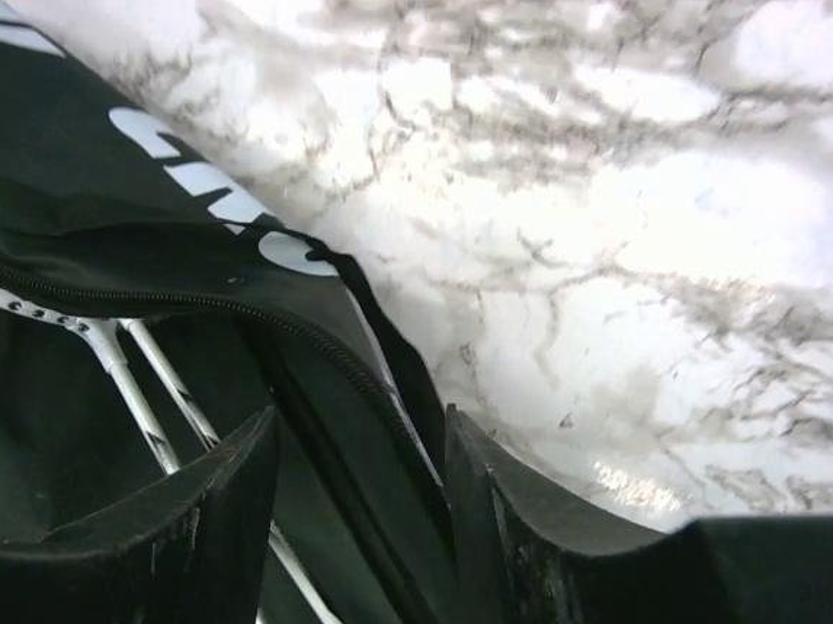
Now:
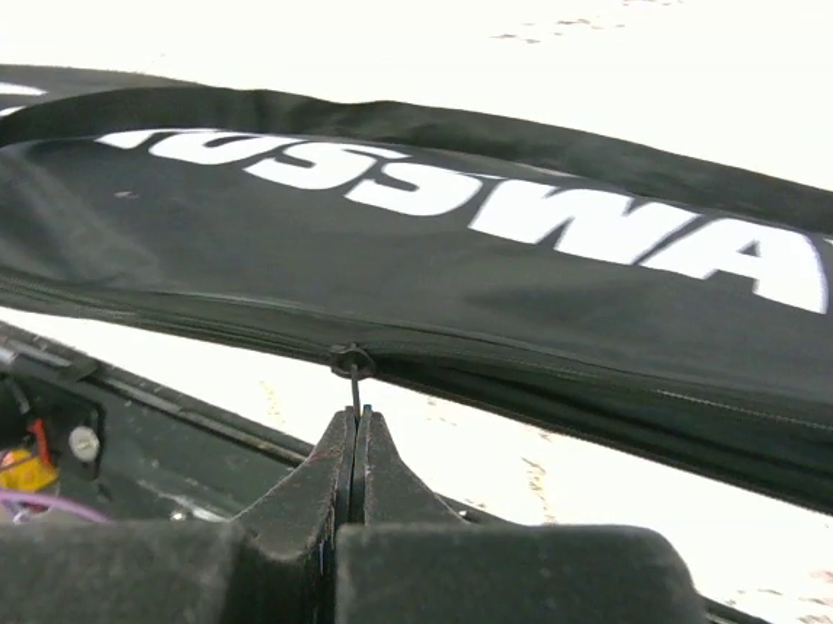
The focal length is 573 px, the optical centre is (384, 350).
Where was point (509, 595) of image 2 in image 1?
on the gripper
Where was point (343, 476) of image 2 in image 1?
on the gripper
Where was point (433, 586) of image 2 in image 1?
on the gripper
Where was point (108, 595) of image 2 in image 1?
on the gripper
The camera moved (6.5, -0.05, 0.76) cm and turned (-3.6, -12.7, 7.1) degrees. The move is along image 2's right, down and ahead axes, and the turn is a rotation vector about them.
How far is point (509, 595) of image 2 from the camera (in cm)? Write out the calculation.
Match in image 1: it moves with the camera, so can't triangulate
Depth by eye ≈ 3.1 cm
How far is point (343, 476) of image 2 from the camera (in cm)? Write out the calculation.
Match in image 1: it moves with the camera, so can't triangulate
Depth by eye ≈ 9.9 cm
